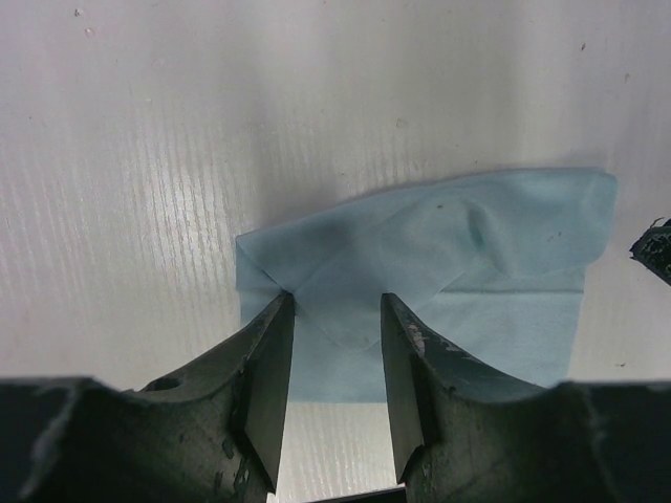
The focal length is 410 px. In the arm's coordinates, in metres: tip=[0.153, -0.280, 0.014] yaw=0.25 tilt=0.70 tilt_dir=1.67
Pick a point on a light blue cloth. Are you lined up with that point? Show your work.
Light blue cloth: pixel (485, 254)
Where the gripper would land if lowered vertically: (333, 301)
Gap right in the image ~ 0.058 m
Gap up in the image ~ 0.016 m
Image right, in the arm's axes = (cos(yaw), sin(yaw)) = (cos(0.25), sin(0.25)) = (0.969, 0.247)
Image up, in the arm's axes = (-sin(yaw), cos(yaw)) = (-0.247, 0.969)
Move = gap right * image right + gap up * image up = 0.058 * (0.969, 0.247) + 0.016 * (-0.247, 0.969) = (0.052, 0.030) m
New position = tip + move = (0.153, -0.280) + (0.052, 0.030) = (0.205, -0.250) m
Length of the move = sqrt(0.052**2 + 0.030**2) = 0.060 m
Lined up (within 0.02 m)? 0.060 >= 0.02, so no
